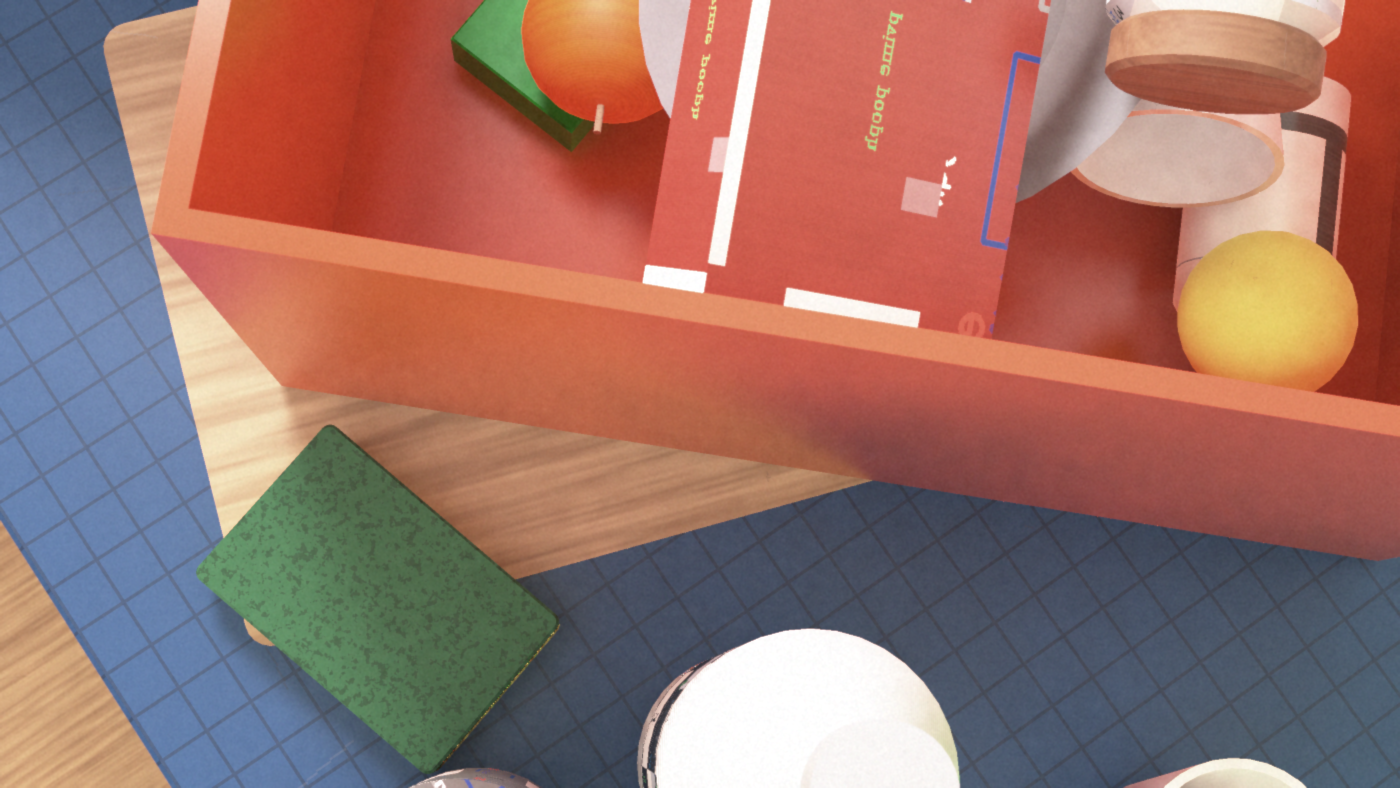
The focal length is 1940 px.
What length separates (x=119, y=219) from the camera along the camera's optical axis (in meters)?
0.69

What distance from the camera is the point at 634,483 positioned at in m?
0.69

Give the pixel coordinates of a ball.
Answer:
[1268, 312]

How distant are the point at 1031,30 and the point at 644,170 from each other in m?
0.20

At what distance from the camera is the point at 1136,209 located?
717 mm

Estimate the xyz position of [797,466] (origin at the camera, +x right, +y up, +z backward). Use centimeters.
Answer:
(3.5, -2.6, -69.1)

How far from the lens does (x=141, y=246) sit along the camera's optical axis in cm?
69.3

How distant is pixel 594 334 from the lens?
0.51m

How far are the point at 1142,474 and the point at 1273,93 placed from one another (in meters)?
0.12

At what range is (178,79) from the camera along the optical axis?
0.70m

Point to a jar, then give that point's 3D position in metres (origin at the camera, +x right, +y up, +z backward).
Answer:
(1222,52), at (0.140, 0.091, -0.518)

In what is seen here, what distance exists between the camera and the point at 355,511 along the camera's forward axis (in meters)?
0.66

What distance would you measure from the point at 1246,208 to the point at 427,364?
28.6 cm

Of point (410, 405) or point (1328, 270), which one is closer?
point (1328, 270)

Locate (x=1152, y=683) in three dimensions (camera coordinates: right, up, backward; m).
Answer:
(0.161, -0.103, -0.692)

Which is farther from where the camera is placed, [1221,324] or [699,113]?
[1221,324]

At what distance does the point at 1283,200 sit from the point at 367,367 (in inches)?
12.40

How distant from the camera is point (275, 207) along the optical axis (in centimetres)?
58.3
